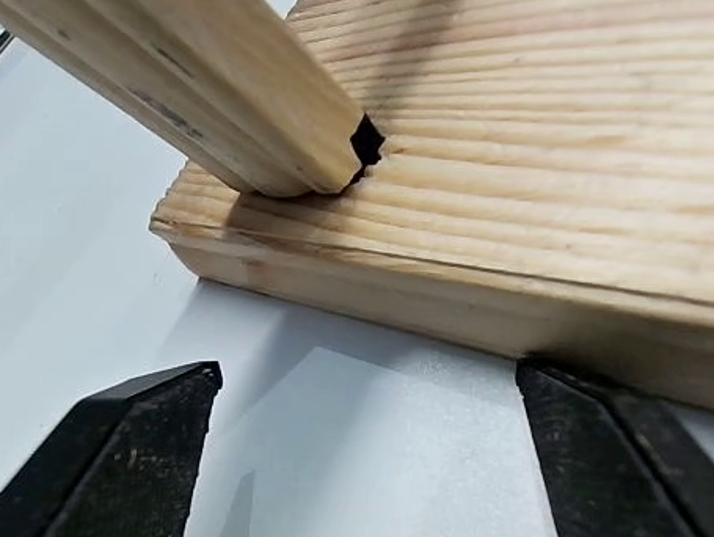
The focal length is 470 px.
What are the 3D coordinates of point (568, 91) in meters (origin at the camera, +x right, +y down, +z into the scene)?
(0.041, -0.034, 0.099)

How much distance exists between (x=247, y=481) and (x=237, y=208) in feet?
0.229

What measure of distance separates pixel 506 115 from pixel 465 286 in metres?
0.040

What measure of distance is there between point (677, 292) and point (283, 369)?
89mm

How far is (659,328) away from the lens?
68 mm

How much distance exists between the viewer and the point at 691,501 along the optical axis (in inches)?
2.02

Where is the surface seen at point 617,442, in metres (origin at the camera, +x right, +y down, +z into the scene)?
(0.035, 0.023, 0.062)

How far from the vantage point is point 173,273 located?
173 millimetres

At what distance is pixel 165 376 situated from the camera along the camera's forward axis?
8.5cm

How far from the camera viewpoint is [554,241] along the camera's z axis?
8.0 centimetres

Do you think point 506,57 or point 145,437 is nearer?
point 145,437

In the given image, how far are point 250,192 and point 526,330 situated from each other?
0.259 feet

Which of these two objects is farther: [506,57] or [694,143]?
[506,57]

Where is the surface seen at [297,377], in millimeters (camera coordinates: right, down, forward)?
(-15, 28, 120)

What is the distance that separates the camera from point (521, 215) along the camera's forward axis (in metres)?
0.086

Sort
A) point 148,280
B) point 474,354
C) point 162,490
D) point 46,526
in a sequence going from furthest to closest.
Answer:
1. point 148,280
2. point 474,354
3. point 162,490
4. point 46,526

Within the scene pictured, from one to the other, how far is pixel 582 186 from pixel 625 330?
2.6 cm

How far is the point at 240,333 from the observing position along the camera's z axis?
5.53 inches

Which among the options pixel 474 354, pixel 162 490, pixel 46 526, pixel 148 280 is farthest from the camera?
pixel 148 280

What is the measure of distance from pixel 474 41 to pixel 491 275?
68 mm

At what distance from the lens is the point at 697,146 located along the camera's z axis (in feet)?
0.261

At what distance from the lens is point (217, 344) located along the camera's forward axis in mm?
142

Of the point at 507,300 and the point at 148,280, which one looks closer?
the point at 507,300
